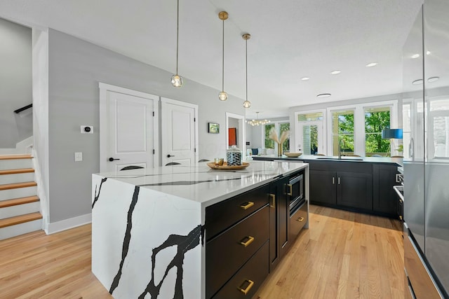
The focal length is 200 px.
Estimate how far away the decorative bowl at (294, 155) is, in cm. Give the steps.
Edges: (283, 153), (302, 154)
Actual size ≈ 37.5 cm
Size in the image = sqrt((302 - 283)^2 + (154 - 153)^2) = 19 px
Distance from the camera = focal length * actual size / size in the image = 200 * 37.5 / 19 = 394.7 cm
